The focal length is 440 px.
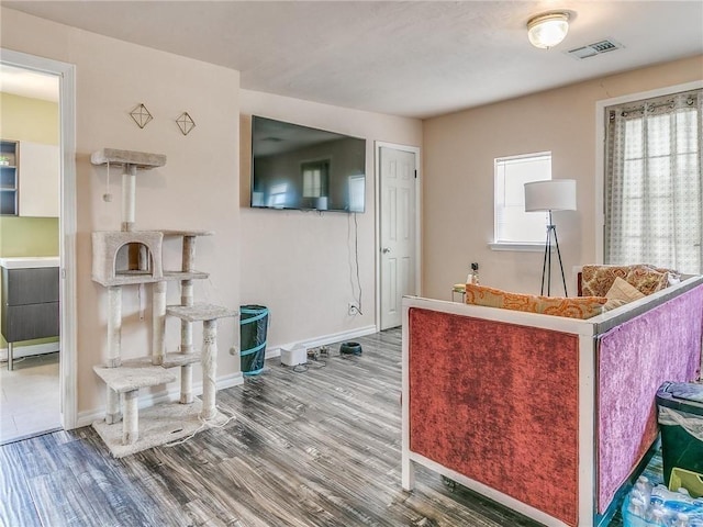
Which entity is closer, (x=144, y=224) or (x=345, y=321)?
(x=144, y=224)

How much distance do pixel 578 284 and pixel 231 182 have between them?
9.61 ft

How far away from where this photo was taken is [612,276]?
326cm

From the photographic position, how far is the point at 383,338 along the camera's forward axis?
488 centimetres

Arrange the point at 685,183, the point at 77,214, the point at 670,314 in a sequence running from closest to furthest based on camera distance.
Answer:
the point at 670,314 → the point at 77,214 → the point at 685,183

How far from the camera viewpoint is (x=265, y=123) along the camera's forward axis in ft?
12.5

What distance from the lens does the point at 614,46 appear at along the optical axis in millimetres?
3131

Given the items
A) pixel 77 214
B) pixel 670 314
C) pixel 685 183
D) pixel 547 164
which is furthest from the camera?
pixel 547 164

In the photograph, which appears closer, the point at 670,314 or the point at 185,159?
the point at 670,314

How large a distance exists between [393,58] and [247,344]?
8.30 feet

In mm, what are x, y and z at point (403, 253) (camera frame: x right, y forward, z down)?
(638, 5355, -128)

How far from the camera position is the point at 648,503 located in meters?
1.69

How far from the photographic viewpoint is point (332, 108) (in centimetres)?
454

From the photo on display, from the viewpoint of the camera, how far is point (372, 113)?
16.1 feet

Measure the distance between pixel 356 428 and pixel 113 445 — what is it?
137cm

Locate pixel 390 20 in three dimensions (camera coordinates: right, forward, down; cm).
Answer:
(24, 266, -148)

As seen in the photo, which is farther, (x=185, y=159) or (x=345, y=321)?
(x=345, y=321)

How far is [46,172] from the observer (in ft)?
13.6

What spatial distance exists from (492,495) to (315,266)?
3069 millimetres

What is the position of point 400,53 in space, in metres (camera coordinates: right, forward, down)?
(0.35, 3.18, -1.53)

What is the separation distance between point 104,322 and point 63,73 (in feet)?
5.06

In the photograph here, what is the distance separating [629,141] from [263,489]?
12.7ft

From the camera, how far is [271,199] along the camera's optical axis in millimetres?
3936
